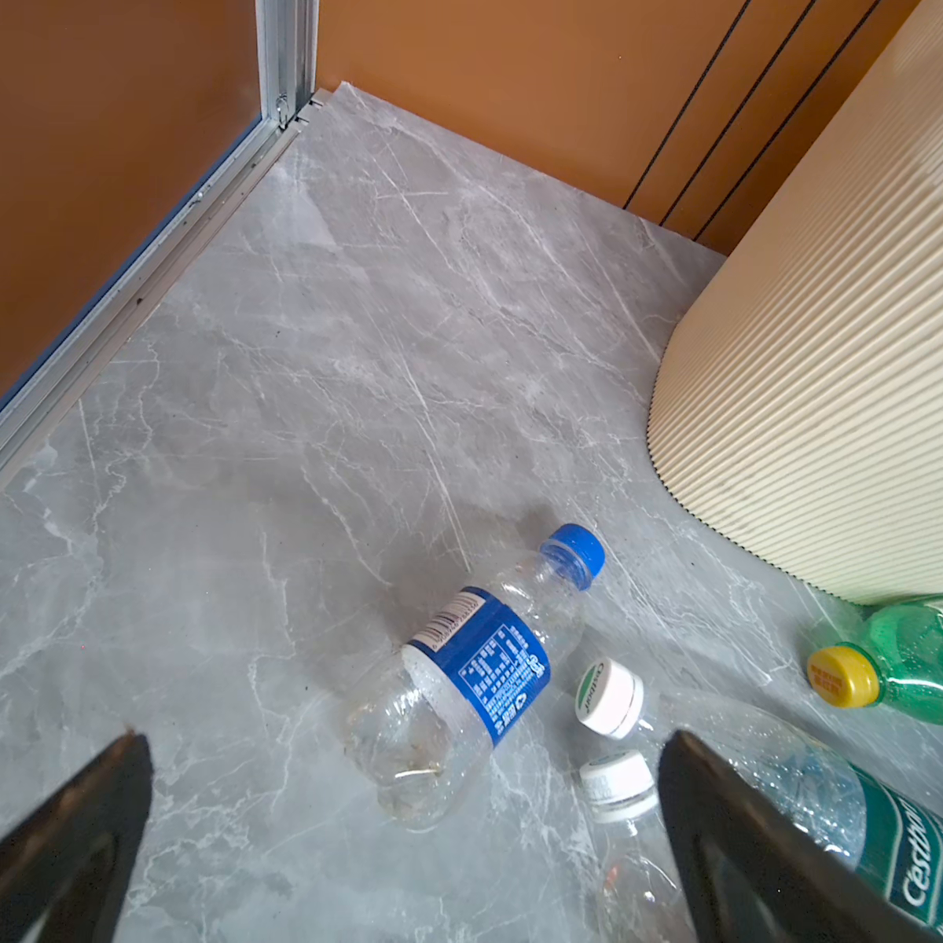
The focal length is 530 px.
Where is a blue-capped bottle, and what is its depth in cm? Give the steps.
Position in the image: (438, 702)
Edge pixels: (426, 624), (531, 705)
Apparent span = √((531 - 426)² + (705 - 624)²) = 133 px
Actual span ≈ 5.7 cm
Depth = focal length · actual span / apparent span = 530 · 5.7 / 133 = 22.7 cm
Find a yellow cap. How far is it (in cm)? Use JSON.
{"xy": [842, 676], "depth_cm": 29.1}
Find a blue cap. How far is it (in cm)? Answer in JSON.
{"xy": [570, 541], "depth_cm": 28.0}
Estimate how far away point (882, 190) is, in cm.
21.9
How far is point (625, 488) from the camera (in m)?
0.355
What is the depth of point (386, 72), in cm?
48.9
